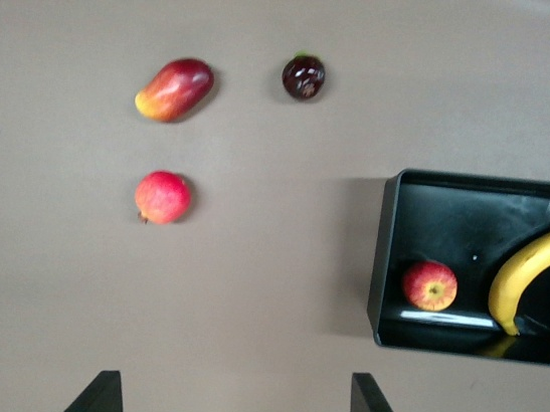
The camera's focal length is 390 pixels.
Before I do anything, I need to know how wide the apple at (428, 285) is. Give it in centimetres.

7.3 centimetres, roughly.

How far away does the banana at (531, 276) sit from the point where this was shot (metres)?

Roughly 0.562 metres from the viewpoint.

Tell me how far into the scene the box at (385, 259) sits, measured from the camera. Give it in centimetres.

That's 52.7 centimetres.

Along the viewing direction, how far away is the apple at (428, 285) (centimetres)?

Somewhere near 54.7 centimetres.

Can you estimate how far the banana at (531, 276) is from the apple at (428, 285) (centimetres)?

~15.8 centimetres

